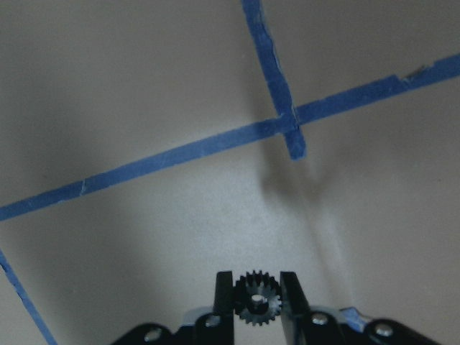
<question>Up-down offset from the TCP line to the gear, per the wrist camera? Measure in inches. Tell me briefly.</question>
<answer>You need 0.3 in up.</answer>
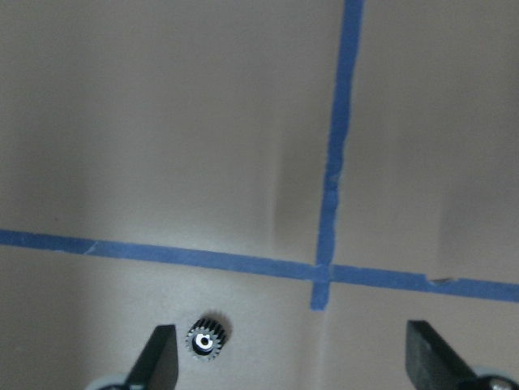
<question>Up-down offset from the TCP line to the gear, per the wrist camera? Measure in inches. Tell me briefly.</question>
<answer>You need 1.2 in down.</answer>
